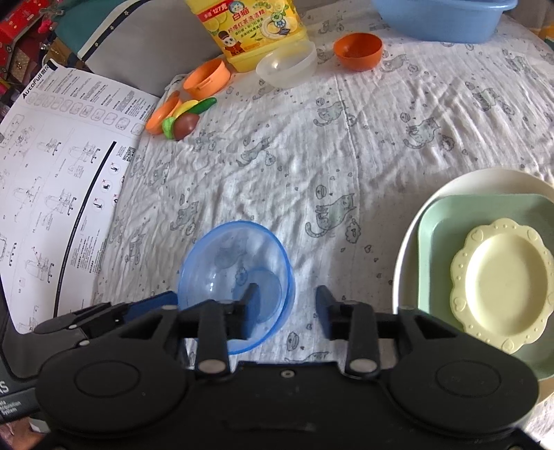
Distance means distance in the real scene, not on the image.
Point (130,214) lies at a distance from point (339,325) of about 40.6 cm.
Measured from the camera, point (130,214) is 37.5 cm away.
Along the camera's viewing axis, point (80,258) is 39.5 cm out.
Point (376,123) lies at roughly 24.4 cm from the camera.
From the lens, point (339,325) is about 9.1 cm away.
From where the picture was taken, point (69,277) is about 37.4 cm away.
